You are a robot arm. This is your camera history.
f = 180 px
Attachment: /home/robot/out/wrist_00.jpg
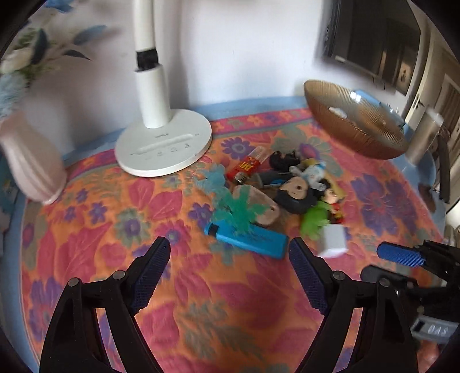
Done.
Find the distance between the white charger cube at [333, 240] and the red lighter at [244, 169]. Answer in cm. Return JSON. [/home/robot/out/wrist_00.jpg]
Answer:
{"value_cm": 13.3}
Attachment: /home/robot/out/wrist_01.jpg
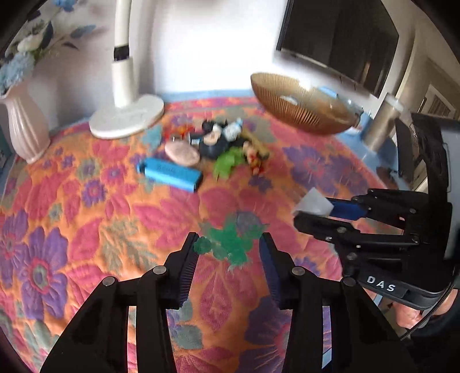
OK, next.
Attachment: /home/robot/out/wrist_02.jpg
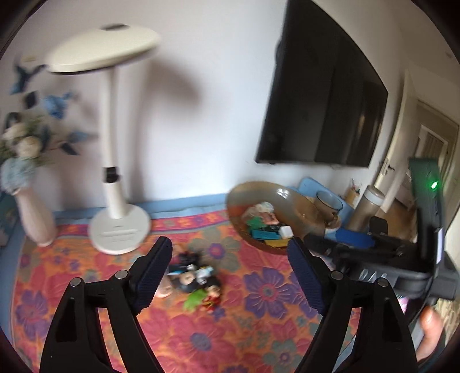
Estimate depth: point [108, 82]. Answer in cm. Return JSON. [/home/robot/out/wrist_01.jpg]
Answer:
{"value_cm": 28.4}
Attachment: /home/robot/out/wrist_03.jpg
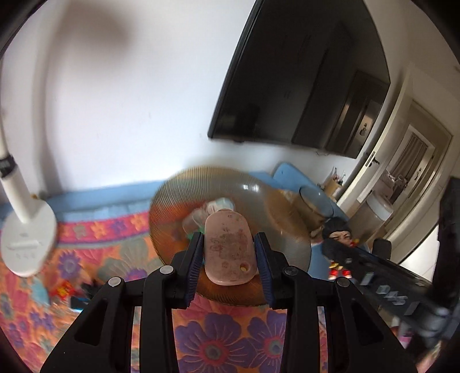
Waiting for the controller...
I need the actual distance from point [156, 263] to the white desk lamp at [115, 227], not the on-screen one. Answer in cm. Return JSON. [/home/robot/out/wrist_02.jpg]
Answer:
{"value_cm": 34.4}
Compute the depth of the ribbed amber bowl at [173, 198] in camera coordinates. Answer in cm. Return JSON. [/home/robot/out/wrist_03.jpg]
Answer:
{"value_cm": 29.2}
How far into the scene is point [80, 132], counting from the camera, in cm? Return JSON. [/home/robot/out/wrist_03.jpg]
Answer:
{"value_cm": 21.7}
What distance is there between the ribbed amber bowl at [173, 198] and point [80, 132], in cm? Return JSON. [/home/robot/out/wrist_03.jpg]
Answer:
{"value_cm": 21.5}
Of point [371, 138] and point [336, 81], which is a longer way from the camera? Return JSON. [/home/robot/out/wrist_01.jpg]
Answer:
{"value": "point [336, 81]"}
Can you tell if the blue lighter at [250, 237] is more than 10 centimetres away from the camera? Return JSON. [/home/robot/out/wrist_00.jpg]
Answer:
{"value": true}
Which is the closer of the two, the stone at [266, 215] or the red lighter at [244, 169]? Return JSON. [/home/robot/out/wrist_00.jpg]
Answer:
{"value": "stone"}
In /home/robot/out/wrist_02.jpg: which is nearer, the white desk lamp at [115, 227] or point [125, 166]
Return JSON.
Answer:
{"value": "white desk lamp at [115, 227]"}
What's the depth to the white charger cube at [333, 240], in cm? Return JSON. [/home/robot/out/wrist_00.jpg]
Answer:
{"value_cm": 14.7}
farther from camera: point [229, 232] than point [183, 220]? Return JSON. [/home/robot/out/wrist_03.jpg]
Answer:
{"value": false}
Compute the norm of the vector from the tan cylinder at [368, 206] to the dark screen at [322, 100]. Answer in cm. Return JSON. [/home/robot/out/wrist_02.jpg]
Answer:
{"value_cm": 34.3}
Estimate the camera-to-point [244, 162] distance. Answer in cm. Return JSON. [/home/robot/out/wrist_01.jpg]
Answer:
{"value_cm": 24.4}
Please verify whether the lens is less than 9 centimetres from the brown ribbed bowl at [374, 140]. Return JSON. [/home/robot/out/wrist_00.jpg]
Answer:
{"value": false}
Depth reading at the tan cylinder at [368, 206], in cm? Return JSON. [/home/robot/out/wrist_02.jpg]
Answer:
{"value_cm": 38.5}
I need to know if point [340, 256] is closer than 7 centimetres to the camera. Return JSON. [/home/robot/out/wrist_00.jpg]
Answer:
{"value": false}
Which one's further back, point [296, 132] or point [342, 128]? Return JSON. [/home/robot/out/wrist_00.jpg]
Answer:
{"value": "point [296, 132]"}
